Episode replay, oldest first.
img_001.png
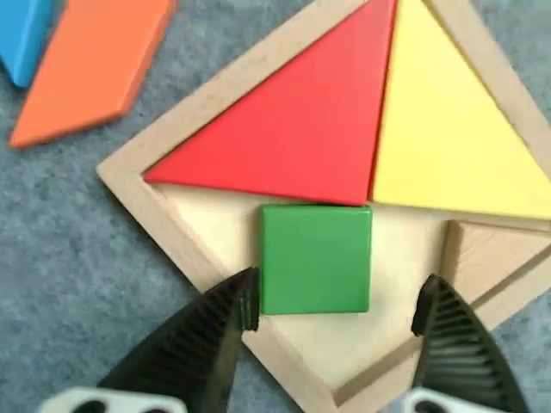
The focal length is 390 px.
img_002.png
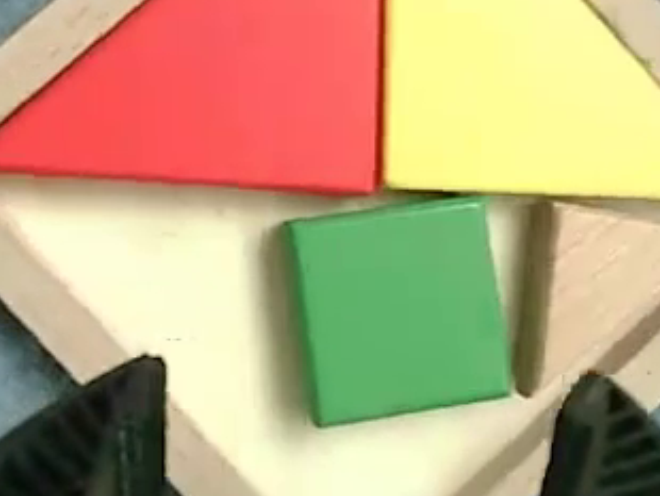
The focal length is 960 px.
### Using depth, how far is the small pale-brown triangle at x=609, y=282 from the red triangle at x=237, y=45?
0.078 m

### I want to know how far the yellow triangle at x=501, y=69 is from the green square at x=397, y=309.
0.046 m

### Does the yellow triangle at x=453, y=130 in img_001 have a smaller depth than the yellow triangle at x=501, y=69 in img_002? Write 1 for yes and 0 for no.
1

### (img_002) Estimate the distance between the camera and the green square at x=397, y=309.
0.167 m

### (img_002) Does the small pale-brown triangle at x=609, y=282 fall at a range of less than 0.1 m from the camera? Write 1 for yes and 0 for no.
0

